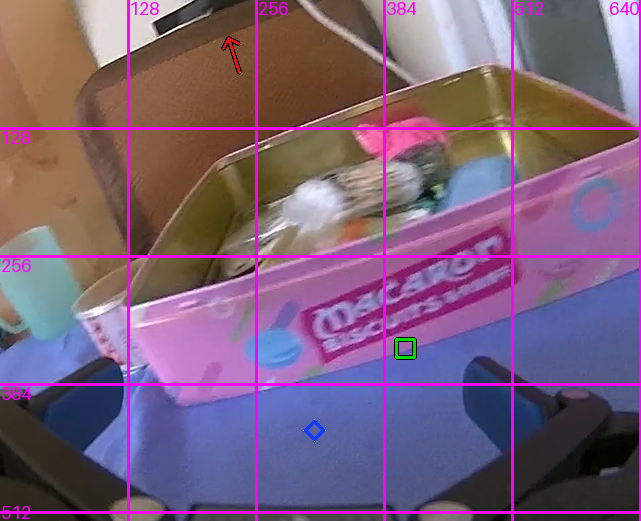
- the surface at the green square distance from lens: 26.1 cm
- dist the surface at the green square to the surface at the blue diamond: 6.3 cm
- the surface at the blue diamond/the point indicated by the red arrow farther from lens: the point indicated by the red arrow
